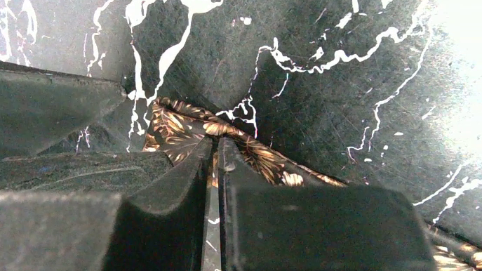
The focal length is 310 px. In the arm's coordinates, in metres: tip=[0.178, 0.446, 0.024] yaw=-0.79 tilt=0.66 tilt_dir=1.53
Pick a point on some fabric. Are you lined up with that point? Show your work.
Fabric: pixel (183, 122)
Where the gripper would land, going straight down: (221, 137)
Offset right in the picture ≈ -0.017 m
Offset up in the picture ≈ 0.008 m
Picture right, in the arm's axes = (cos(yaw), sin(yaw)) = (cos(-0.79), sin(-0.79)) = (0.704, -0.710)
Picture up, in the arm's axes = (-sin(yaw), cos(yaw)) = (0.710, 0.704)
Move = offset right * picture right + offset up * picture up = -0.017 * (0.704, -0.710) + 0.008 * (0.710, 0.704) = (-0.006, 0.018) m
Target = tip + move = (0.178, 0.446) + (-0.006, 0.018) = (0.172, 0.464) m
Length of the move = sqrt((-0.006)^2 + 0.018^2) = 0.019 m
Lined up (within 0.02 m)? 0.019 < 0.02, so yes
